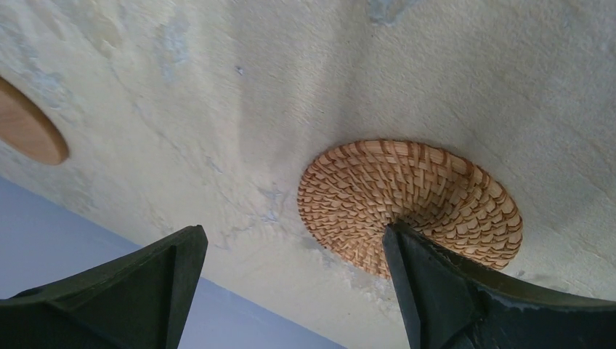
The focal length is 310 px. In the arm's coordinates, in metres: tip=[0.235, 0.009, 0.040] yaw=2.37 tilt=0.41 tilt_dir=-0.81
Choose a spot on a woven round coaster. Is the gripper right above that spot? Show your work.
Woven round coaster: pixel (377, 182)
Going straight down, the gripper lands at: (314, 197)
Offset right in the image ~ 0.029 m
Offset up in the image ~ 0.022 m
Image right, in the arm's axes = (cos(yaw), sin(yaw)) = (cos(2.37), sin(2.37)) = (-0.717, 0.697)
Image up, in the arm's axes = (-sin(yaw), cos(yaw)) = (-0.697, -0.717)
Move = offset right * image right + offset up * image up = 0.029 * (-0.717, 0.697) + 0.022 * (-0.697, -0.717) = (-0.036, 0.004) m
Target = tip + move = (0.235, 0.009) + (-0.036, 0.004) = (0.199, 0.013) m
Length of the move = sqrt((-0.036)**2 + 0.004**2) = 0.036 m
Lined up (within 0.02 m)? 0.036 >= 0.02, so no
